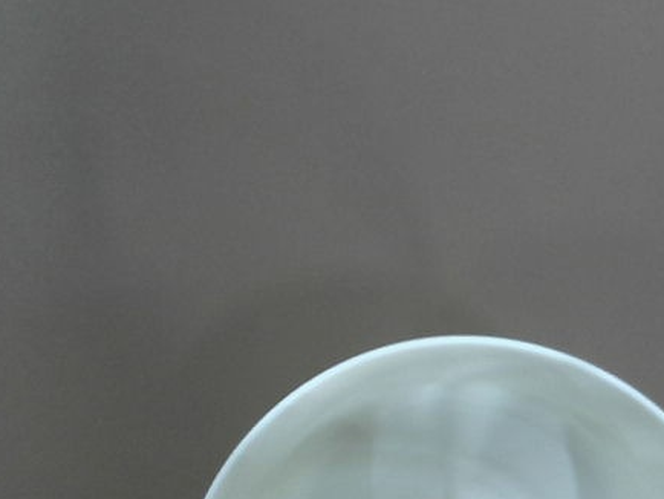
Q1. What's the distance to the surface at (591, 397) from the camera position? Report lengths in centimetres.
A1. Around 14.8 centimetres

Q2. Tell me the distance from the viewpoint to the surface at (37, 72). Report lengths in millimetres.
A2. Around 219 millimetres

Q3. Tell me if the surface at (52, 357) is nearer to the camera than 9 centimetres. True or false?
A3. False

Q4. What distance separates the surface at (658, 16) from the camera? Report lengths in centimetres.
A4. Around 19.5 centimetres

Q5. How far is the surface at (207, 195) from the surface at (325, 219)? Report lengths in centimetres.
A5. Around 3.5 centimetres

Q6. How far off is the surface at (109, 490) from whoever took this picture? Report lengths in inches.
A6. Around 7.8 inches

